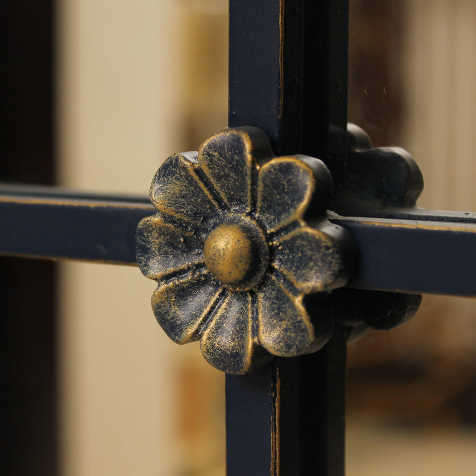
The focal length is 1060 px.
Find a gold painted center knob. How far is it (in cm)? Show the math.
Location: (235, 254)
Edges: (224, 223), (248, 288)
Span in pixels = sqrt((248 - 224)^2 + (288 - 223)^2) = 69 px
True span ≈ 1.8 cm
Distance from the camera = focal length * true span / span in pixels = 1060 * 1.8 / 69 = 27.7 cm
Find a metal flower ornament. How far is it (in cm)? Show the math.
Location: (243, 251)
Edges: (224, 131), (260, 367)
Span in pixels = sqrt((260 - 224)^2 + (367 - 131)^2) = 239 px
True span ≈ 6.2 cm
Distance from the camera = focal length * true span / span in pixels = 1060 * 6.2 / 239 = 27.5 cm
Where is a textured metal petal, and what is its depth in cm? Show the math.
Location: (233, 163)
Edges: (227, 207), (240, 128)
Span in pixels = sqrt((240 - 227)^2 + (207 - 128)^2) = 80 px
True span ≈ 2.1 cm
Distance from the camera = focal length * true span / span in pixels = 1060 * 2.1 / 80 = 27.8 cm
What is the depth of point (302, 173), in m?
0.261
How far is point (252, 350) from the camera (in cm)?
27.3
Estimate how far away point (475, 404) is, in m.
0.309
